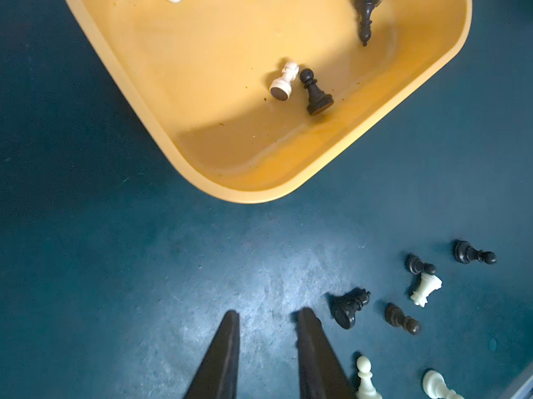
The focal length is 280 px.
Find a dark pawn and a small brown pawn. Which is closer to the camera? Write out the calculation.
Dark pawn: pixel (320, 100), depth ≈ 20.7 cm
Small brown pawn: pixel (398, 319), depth ≈ 23.8 cm
Compare the depths: 20.7 < 23.8
Closer: dark pawn
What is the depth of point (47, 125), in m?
0.165
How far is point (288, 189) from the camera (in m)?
0.146
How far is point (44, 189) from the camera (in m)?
0.163
